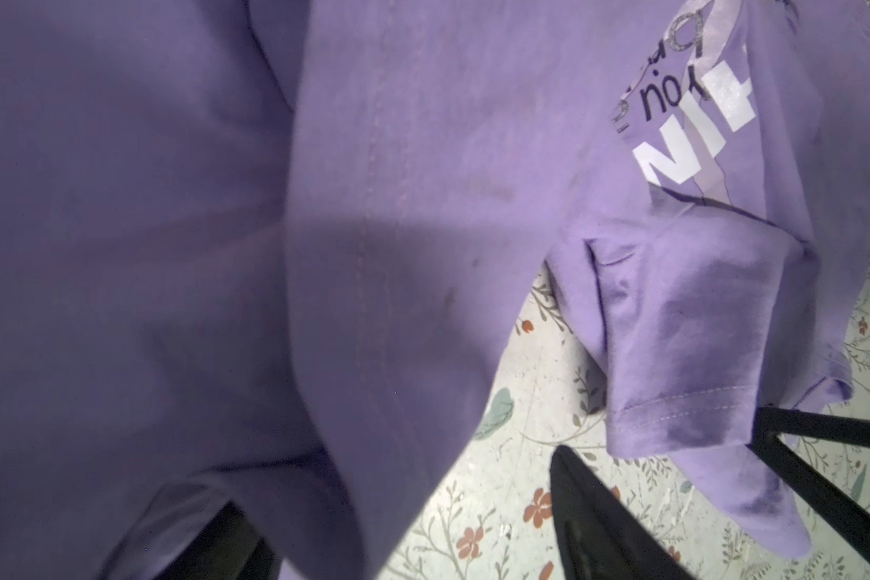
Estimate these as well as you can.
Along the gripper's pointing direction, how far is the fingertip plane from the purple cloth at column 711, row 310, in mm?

Roughly 69 millimetres ahead of the tips.

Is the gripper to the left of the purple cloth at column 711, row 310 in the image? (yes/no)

yes

